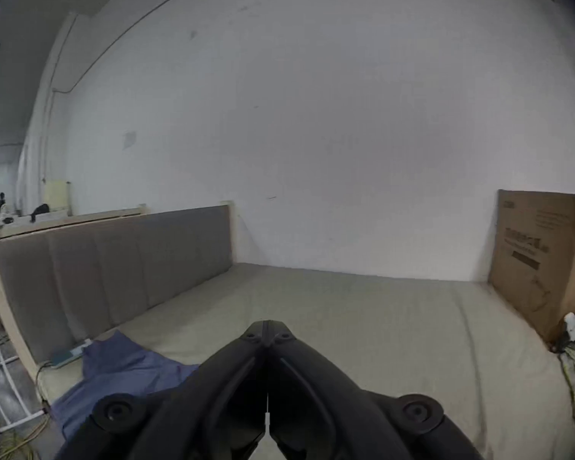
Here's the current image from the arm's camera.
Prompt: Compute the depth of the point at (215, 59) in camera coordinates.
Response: 114.7 centimeters.

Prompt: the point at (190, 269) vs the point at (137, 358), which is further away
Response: The point at (190, 269).

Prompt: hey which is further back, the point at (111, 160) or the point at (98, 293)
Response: The point at (111, 160).

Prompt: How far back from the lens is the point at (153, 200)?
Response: 148.6 centimeters.

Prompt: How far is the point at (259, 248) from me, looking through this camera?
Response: 125.6 centimeters.

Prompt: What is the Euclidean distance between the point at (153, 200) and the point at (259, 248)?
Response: 98.8 centimeters.

